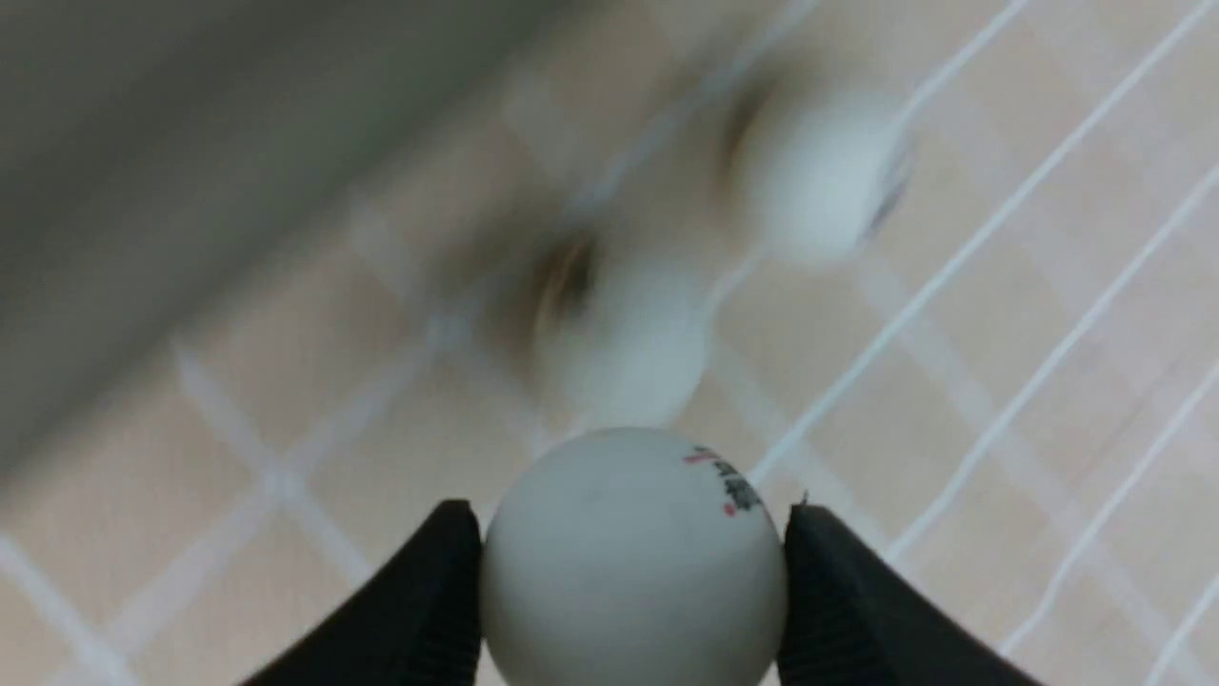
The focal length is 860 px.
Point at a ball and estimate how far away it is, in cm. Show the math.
Position in the image: (632, 587)
Endpoints: (483, 557), (783, 557)
Size in pixels = 783 − 483 = 300 px
Actual size ≈ 3.6 cm
Depth = focal length × actual size / size in pixels = 860 × 3.6 / 300 = 10.3 cm
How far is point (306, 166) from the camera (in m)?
0.19
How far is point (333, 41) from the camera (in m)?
0.20
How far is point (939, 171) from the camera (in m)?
0.26
